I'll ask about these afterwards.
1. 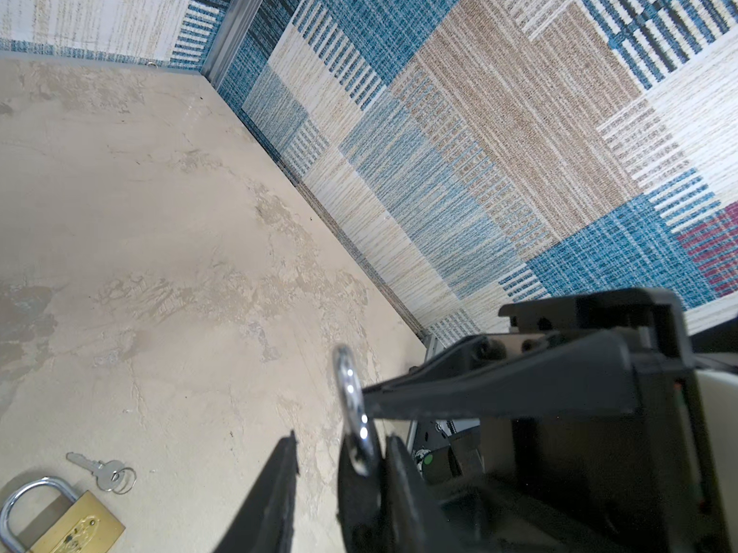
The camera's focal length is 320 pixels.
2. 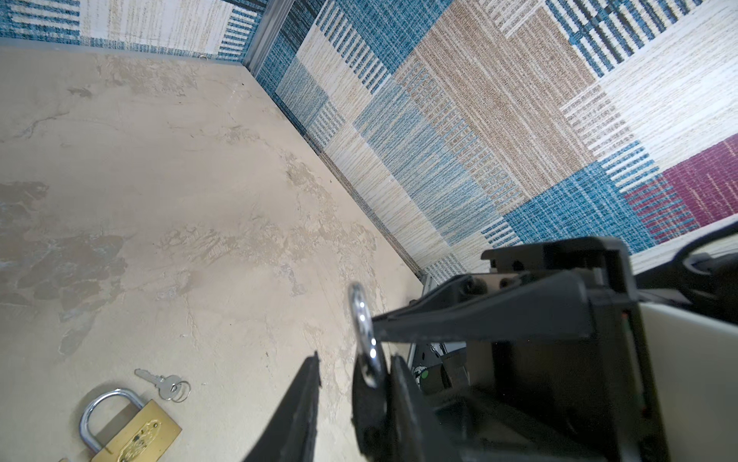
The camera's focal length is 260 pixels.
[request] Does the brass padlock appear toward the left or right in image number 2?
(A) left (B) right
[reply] A
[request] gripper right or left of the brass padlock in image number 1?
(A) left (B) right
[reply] B
